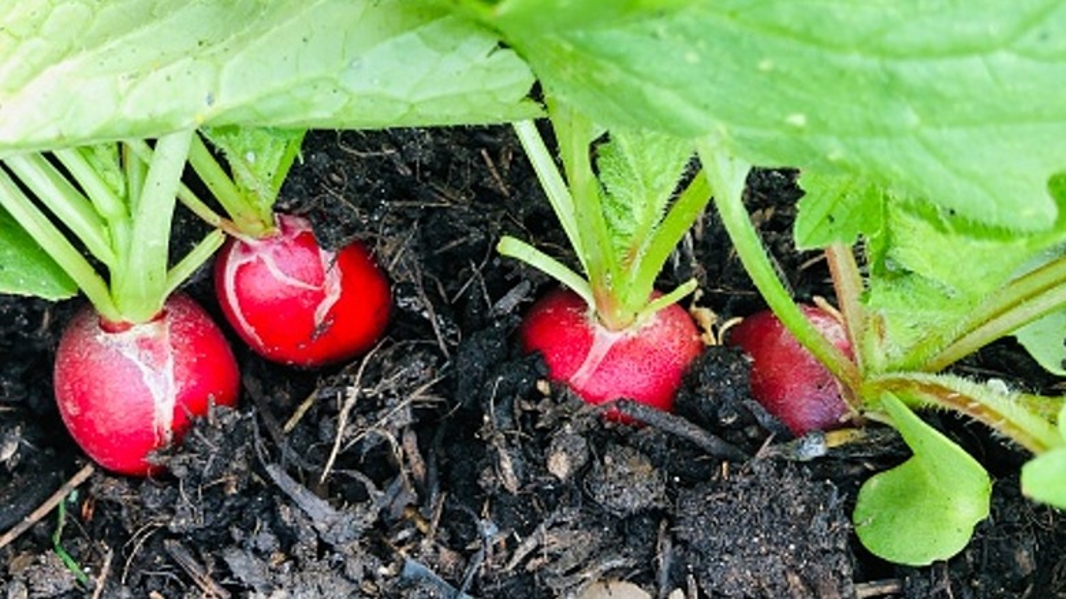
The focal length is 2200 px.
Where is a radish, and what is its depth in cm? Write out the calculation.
Location: (612, 260)
Edge pixels: (602, 129), (621, 419)
Apparent size = √((621 - 602)² + (419 - 129)²) = 291 px
Physical size ≈ 4.6 cm
Depth = focal length × physical size / apparent size = 2200 × 4.6 / 291 = 34.8 cm
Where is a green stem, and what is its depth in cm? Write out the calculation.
Location: (761, 265)
Edge pixels: (699, 142), (852, 400)
Apparent size = √((852 - 699)² + (400 - 142)²) = 300 px
Physical size ≈ 4.3 cm
Depth = focal length × physical size / apparent size = 2200 × 4.3 / 300 = 31.5 cm
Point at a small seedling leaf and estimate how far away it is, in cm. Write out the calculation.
Location: (921, 497)
Edge pixels: (906, 564), (936, 431)
Apparent size = √((936 - 906)² + (564 - 431)²) = 136 px
Physical size ≈ 2.1 cm
Depth = focal length × physical size / apparent size = 2200 × 2.1 / 136 = 34.0 cm
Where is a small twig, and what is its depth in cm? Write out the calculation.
Location: (678, 428)
Edge pixels: (602, 404), (748, 457)
Apparent size = √((748 - 602)² + (457 - 404)²) = 155 px
Physical size ≈ 2.5 cm
Depth = focal length × physical size / apparent size = 2200 × 2.5 / 155 = 35.5 cm
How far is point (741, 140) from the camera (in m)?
0.29
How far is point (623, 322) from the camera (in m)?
0.36
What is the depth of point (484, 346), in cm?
36.5
